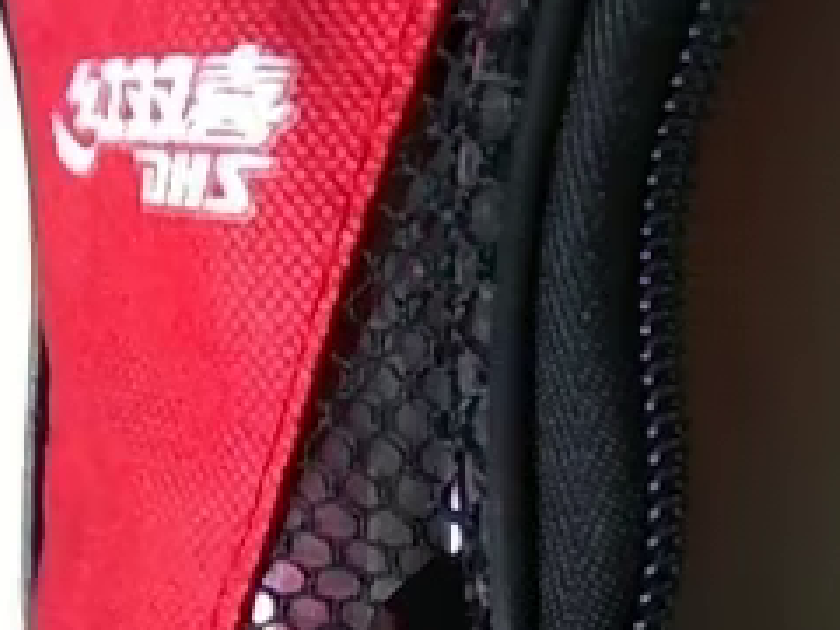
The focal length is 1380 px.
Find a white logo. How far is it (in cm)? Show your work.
Pixel: (197, 120)
Opposite edges: (166, 207), (177, 57)
Size in the image = √((177 - 166)² + (207 - 57)²) = 150 px
Physical size ≈ 1.4 cm
Distance = focal length × physical size / size in the image = 1380 × 1.4 / 150 = 12.9 cm
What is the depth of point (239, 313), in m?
0.13
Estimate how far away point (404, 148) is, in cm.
11.2
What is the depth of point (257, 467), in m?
0.13
